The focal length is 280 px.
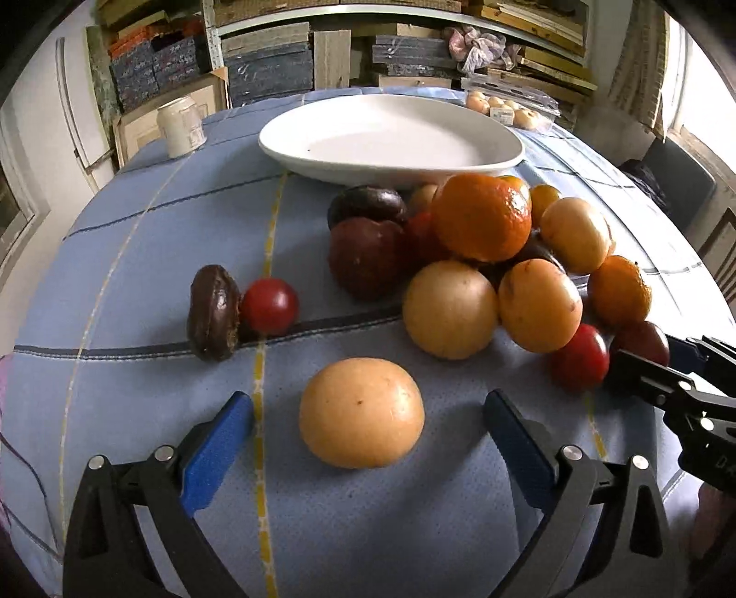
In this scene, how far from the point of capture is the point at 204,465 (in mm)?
66

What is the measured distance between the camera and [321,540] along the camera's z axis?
80 millimetres

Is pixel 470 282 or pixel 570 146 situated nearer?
pixel 470 282

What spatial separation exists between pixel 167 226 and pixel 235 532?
0.757ft

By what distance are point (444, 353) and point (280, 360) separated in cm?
7.2

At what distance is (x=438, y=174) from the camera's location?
0.156 meters

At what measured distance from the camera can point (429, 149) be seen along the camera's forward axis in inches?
9.56

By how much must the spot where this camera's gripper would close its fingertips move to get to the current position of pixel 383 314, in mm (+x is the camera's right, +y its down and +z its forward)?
(7, -34, 8)

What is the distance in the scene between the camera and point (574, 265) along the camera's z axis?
12.3 centimetres

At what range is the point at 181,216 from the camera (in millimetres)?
196

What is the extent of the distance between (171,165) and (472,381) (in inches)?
16.54

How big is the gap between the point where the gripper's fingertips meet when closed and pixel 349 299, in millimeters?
45

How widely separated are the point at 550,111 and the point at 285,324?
50.6 cm

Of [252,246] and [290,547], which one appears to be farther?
[252,246]

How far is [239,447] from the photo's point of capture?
0.302 ft

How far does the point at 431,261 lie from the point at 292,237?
9.1cm

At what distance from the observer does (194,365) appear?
0.396 feet

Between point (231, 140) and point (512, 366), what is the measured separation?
16.32 inches

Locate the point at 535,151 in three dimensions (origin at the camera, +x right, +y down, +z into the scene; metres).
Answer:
(0.223, -0.217, 0.286)

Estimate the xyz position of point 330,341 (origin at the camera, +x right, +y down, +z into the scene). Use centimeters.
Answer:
(-1.8, 1.3, 13.0)

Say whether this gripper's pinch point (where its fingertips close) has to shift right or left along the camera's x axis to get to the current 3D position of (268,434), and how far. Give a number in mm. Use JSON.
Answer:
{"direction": "left", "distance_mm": 42}

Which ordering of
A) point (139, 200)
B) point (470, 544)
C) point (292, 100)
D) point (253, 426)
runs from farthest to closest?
point (292, 100)
point (139, 200)
point (253, 426)
point (470, 544)

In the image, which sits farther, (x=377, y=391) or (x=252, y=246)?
(x=252, y=246)

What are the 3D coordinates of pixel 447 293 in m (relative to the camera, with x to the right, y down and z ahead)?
(0.031, -0.008, 0.108)

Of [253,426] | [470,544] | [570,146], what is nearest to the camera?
[470,544]

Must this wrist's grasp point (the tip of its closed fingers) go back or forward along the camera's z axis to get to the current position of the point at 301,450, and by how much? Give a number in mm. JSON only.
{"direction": "back", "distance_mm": 29}

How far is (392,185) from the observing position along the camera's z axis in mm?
170
